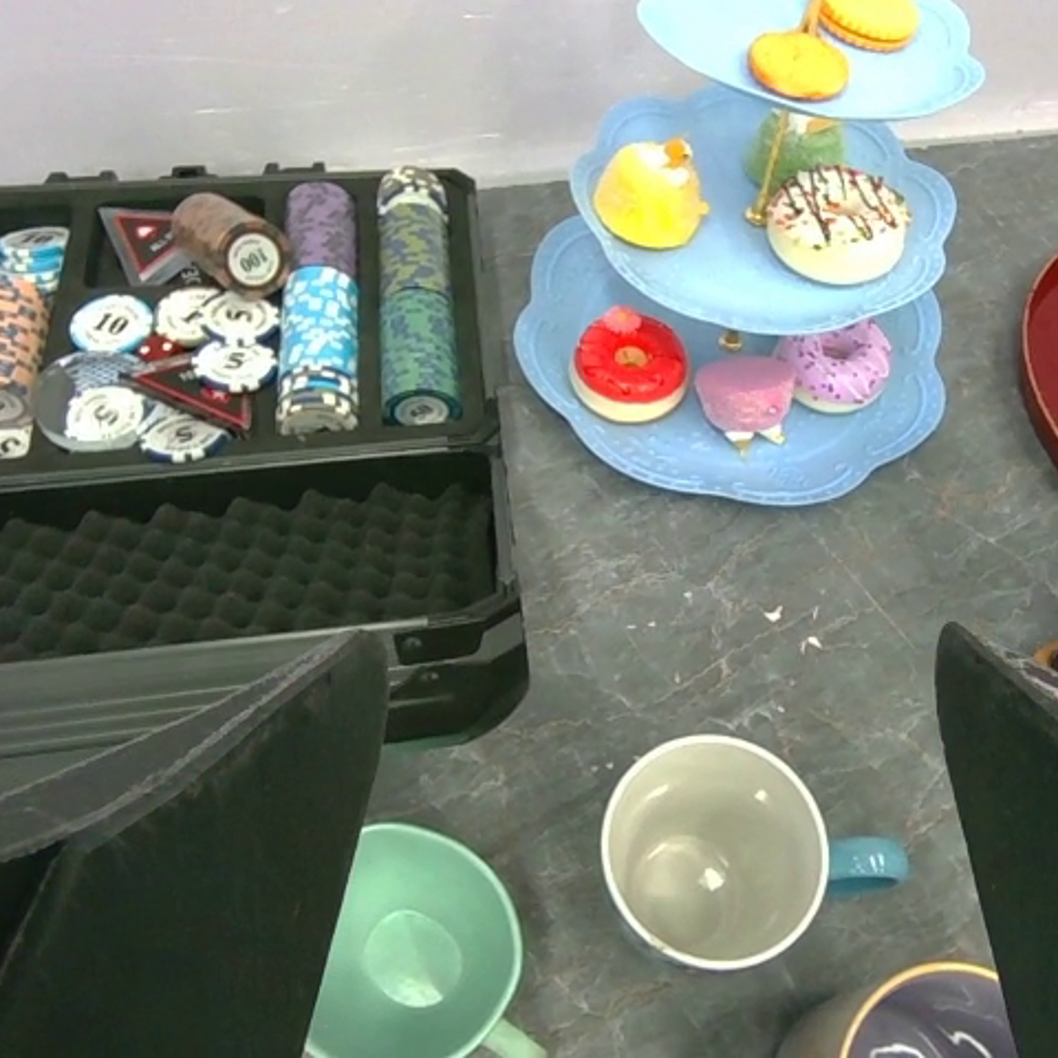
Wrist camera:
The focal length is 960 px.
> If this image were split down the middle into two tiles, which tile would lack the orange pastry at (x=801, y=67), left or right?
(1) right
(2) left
2
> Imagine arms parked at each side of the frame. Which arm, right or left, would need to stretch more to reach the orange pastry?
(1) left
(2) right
1
